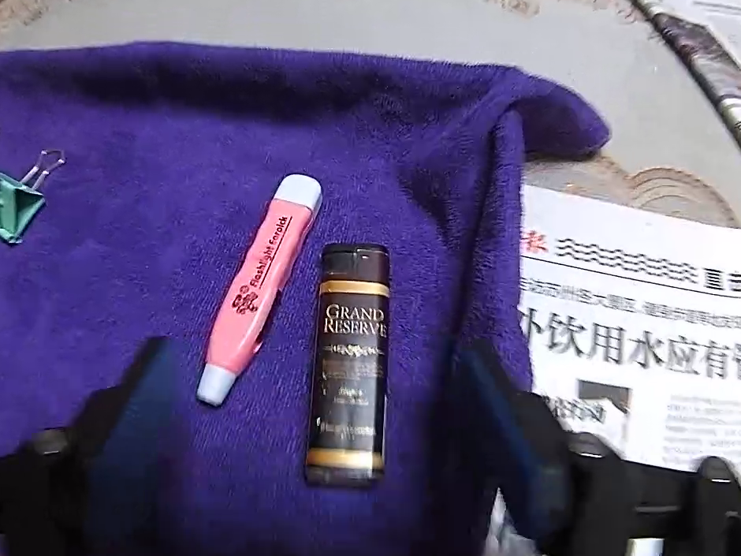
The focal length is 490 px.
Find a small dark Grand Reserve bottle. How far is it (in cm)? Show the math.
Location: (350, 360)
Edge pixels: (315, 362), (387, 366)
Size in pixels = √((387 - 315)² + (366 - 362)²) = 72 px
Actual size ≈ 2.2 cm
Distance = focal length × actual size / size in pixels = 490 × 2.2 / 72 = 15.0 cm
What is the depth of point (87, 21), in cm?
30.6
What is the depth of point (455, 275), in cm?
15.9
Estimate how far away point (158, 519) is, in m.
0.13
